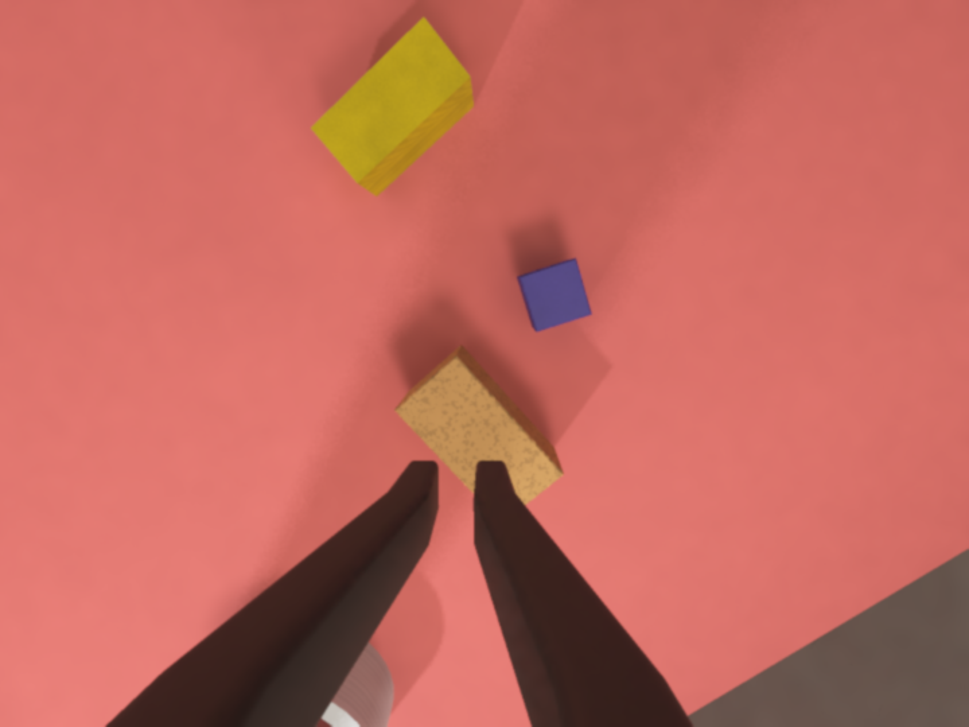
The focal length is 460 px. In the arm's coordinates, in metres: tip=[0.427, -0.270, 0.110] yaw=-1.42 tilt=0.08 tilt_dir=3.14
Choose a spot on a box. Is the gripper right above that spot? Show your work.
Box: at (478, 426)
Where the gripper would land: (471, 409)
Error right in the image ≈ 0.004 m
Error up in the image ≈ -0.009 m
Image right, in the arm's axes = (cos(yaw), sin(yaw)) = (cos(-1.42), sin(-1.42)) = (0.150, -0.989)
Image up, in the arm's axes = (-sin(yaw), cos(yaw)) = (0.989, 0.150)
Move = error right · image right + error up · image up = 0.004 · (0.150, -0.989) + (-0.009) · (0.989, 0.150) = (-0.008, -0.005) m
New position = tip + move = (0.427, -0.270) + (-0.008, -0.005) = (0.419, -0.275) m
Length of the move = √((-0.008)² + (-0.005)²) = 0.009 m
Lined up (within 0.02 m)? 0.009 < 0.02, so yes
